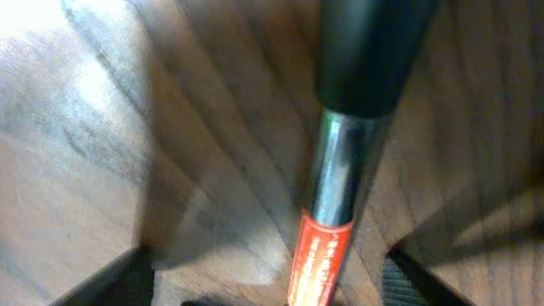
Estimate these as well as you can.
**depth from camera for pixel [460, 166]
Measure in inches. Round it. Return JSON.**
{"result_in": 3}

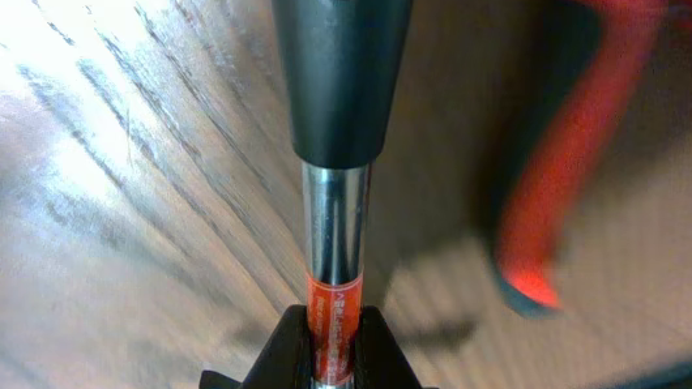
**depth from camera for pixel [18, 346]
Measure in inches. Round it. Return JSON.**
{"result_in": 4}

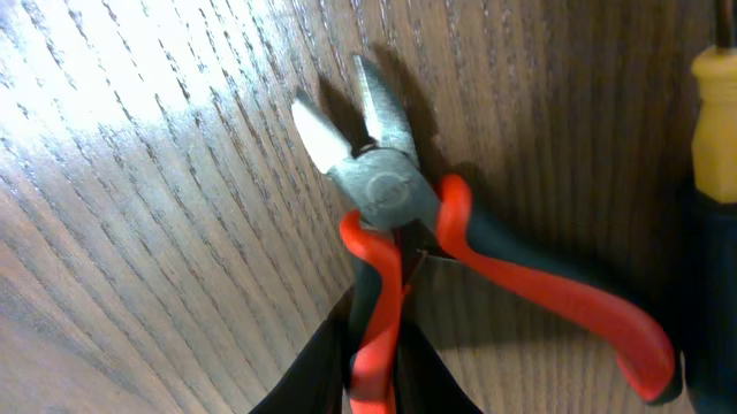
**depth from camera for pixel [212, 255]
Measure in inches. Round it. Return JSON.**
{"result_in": 3}

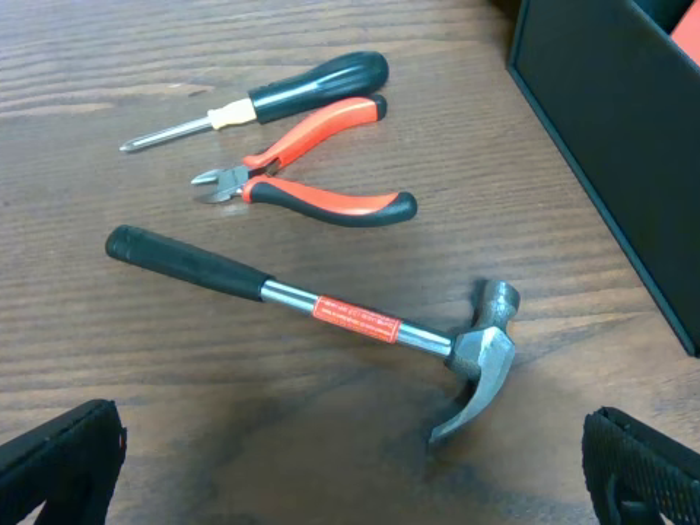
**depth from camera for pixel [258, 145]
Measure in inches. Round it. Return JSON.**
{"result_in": 10}

